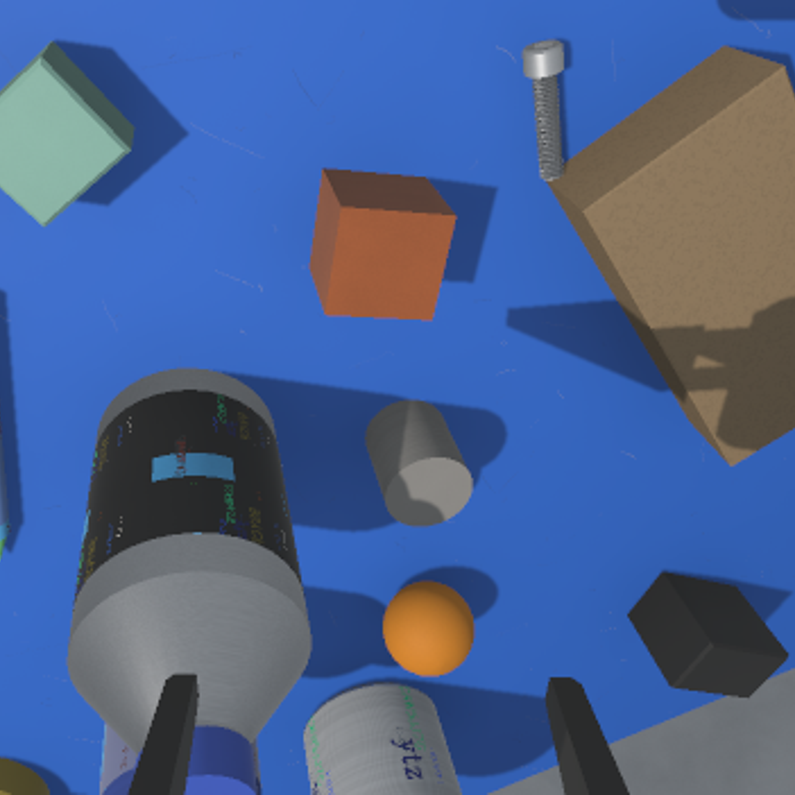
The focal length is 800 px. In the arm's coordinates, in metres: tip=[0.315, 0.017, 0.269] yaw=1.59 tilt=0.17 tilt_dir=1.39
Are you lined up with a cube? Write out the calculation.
Cube: pixel (379, 245)
Where the gripper would land: (271, 264)
Gap right in the image ≈ 0.029 m
Gap up in the image ≈ 0.020 m
Image right, in the arm's axes = (cos(yaw), sin(yaw)) = (cos(1.59), sin(1.59)) = (-0.019, 1.000)
Image up, in the arm's axes = (-sin(yaw), cos(yaw)) = (-1.000, -0.019)
Move = gap right · image right + gap up · image up = 0.029 · (-0.019, 1.000) + 0.020 · (-1.000, -0.019) = (-0.021, 0.029) m
New position = tip + move = (0.315, 0.017) + (-0.021, 0.029) = (0.294, 0.046) m
Length of the move = √((-0.021)² + 0.029²) = 0.036 m
Lined up (within 0.02 m)? 0.036 ≥ 0.02, so no
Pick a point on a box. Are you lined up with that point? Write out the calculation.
Box: pixel (728, 252)
Where the gripper would land: (271, 264)
Gap right in the image ≈ 0.151 m
Gap up in the image ≈ 0.009 m
Image right, in the arm's axes = (cos(yaw), sin(yaw)) = (cos(1.59), sin(1.59)) = (-0.019, 1.000)
Image up, in the arm's axes = (-sin(yaw), cos(yaw)) = (-1.000, -0.019)
Move = gap right · image right + gap up · image up = 0.151 · (-0.019, 1.000) + 0.009 · (-1.000, -0.019) = (-0.012, 0.151) m
New position = tip + move = (0.315, 0.017) + (-0.012, 0.151) = (0.303, 0.168) m
Length of the move = √((-0.012)² + 0.151²) = 0.151 m
Lined up (within 0.02 m)? 0.151 ≥ 0.02, so no
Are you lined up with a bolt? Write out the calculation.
Bolt: pixel (546, 103)
Where the gripper would land: (271, 264)
Gap right in the image ≈ 0.089 m
Gap up in the image ≈ 0.054 m
Image right, in the arm's axes = (cos(yaw), sin(yaw)) = (cos(1.59), sin(1.59)) = (-0.019, 1.000)
Image up, in the arm's axes = (-sin(yaw), cos(yaw)) = (-1.000, -0.019)
Move = gap right · image right + gap up · image up = 0.089 · (-0.019, 1.000) + 0.054 · (-1.000, -0.019) = (-0.056, 0.088) m
New position = tip + move = (0.315, 0.017) + (-0.056, 0.088) = (0.259, 0.105) m
Length of the move = √((-0.056)² + 0.088²) = 0.104 m
Lined up (within 0.02 m)? 0.104 ≥ 0.02, so no
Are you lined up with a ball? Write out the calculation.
Ball: pixel (429, 628)
Where the gripper would land: (271, 264)
Gap right in the image ≈ 0.060 m
Gap up in the image ≈ -0.163 m
Image right, in the arm's axes = (cos(yaw), sin(yaw)) = (cos(1.59), sin(1.59)) = (-0.019, 1.000)
Image up, in the arm's axes = (-sin(yaw), cos(yaw)) = (-1.000, -0.019)
Move = gap right · image right + gap up · image up = 0.060 · (-0.019, 1.000) + (-0.163) · (-1.000, -0.019) = (0.162, 0.063) m
New position = tip + move = (0.315, 0.017) + (0.162, 0.063) = (0.477, 0.080) m
Length of the move = √(0.162² + 0.063²) = 0.174 m
Lined up (within 0.02 m)? 0.174 ≥ 0.02, so no
